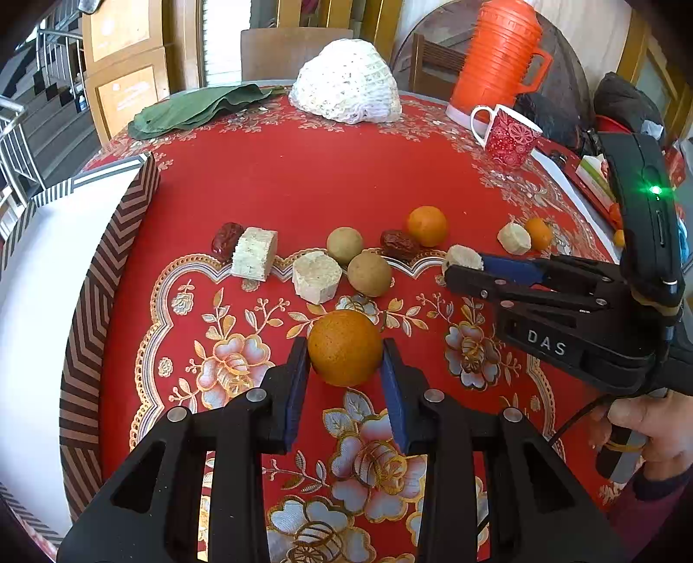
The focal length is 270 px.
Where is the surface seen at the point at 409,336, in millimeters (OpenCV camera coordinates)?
(41, 33, 159)

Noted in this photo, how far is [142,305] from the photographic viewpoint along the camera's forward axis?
0.143 m

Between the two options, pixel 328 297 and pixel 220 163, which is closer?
pixel 328 297

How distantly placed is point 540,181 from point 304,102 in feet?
1.319

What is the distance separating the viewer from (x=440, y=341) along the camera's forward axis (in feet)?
0.521

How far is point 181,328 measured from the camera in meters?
0.140

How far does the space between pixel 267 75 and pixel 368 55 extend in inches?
26.53

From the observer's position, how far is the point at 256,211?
0.665 ft

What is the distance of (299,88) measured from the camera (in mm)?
294

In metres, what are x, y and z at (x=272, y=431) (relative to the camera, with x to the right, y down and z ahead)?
(-0.020, 0.043, 0.067)

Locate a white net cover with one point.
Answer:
(346,88)

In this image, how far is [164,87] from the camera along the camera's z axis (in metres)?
0.590

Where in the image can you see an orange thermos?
(498, 56)

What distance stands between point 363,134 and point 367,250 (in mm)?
204

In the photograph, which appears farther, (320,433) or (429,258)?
(429,258)

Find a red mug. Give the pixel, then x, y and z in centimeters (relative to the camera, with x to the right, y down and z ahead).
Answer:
(509, 132), at (24.3, -22.1, 28.9)

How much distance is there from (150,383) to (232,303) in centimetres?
7.3

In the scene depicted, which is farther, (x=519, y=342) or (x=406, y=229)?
(x=406, y=229)

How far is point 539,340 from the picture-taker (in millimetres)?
88

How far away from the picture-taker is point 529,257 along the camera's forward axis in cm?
22.1
